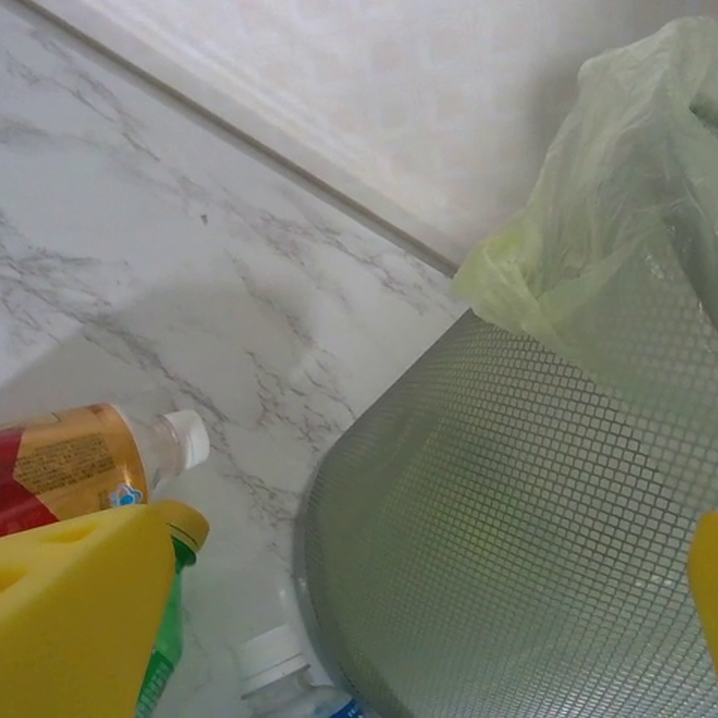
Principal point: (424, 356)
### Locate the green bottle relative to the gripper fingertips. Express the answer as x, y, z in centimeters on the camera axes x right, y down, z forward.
(-11.2, 5.1, 17.9)

